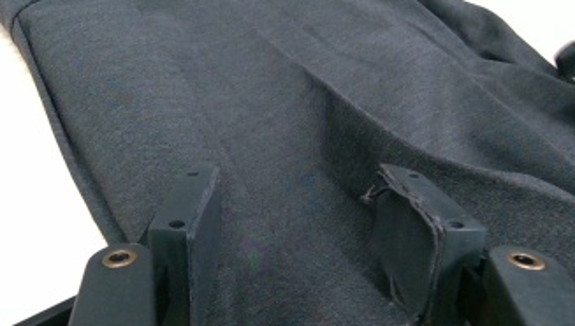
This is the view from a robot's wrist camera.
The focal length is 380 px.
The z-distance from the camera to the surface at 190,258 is 71 mm.
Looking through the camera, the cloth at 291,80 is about 187 mm away.
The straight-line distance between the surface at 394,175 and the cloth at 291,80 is 101 mm.
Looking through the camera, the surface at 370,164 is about 161 mm away.
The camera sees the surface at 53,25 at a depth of 169 mm.
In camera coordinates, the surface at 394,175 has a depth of 99 mm.
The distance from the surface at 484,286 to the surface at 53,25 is 193 mm.
